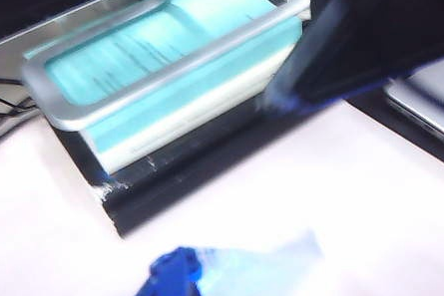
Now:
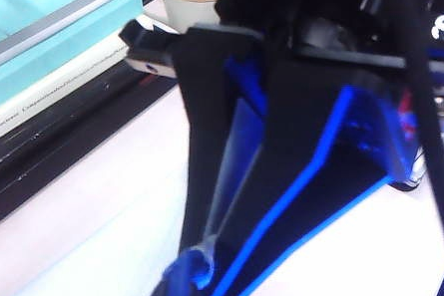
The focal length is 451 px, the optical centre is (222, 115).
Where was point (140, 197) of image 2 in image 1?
[282, 214]
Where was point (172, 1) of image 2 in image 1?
hidden
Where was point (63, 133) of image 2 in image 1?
[219, 144]
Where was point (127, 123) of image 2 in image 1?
[277, 142]
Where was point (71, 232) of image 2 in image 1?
[217, 236]
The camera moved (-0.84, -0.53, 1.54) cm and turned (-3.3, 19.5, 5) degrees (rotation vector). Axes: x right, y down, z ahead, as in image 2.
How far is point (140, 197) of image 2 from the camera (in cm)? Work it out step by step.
Match in image 1: (282, 214)
Lens distortion: small
With the camera's turn undone = (282, 214) rotated by (3.3, -19.5, -5) degrees = (134, 189)
Parallax in y = 189 - 197 = -8 px, too small to triangulate
Depth by eye: about 40.0 cm
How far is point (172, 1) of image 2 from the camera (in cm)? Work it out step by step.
Match in image 1: hidden, so can't triangulate
Depth by eye: about 50.2 cm
